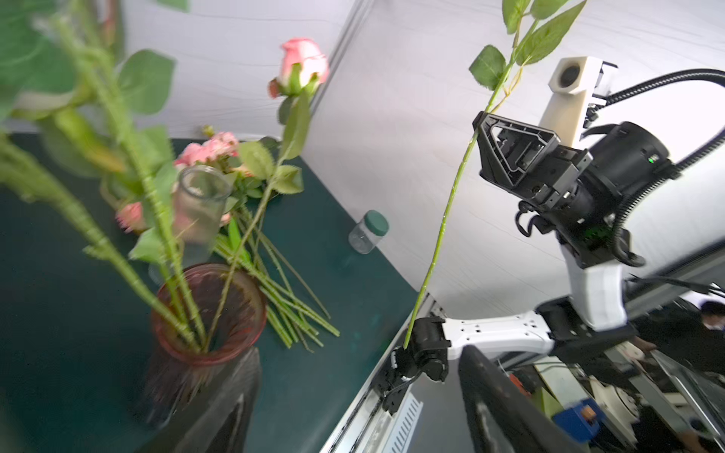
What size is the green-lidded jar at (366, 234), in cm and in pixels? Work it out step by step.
Real span ≈ 12.9 cm
Edges: (354, 249), (383, 215)
Span in the image = sqrt((383 - 354)^2 + (249 - 215)^2) = 45 px
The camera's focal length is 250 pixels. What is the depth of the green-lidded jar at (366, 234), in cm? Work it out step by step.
Depth = focal length * real span / span in the image = 250 * 12.9 / 45 = 71.7 cm
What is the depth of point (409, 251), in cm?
86.0
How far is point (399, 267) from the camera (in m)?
0.890
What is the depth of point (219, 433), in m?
0.072
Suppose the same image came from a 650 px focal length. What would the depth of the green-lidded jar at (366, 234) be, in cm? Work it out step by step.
Depth = focal length * real span / span in the image = 650 * 12.9 / 45 = 186.3 cm
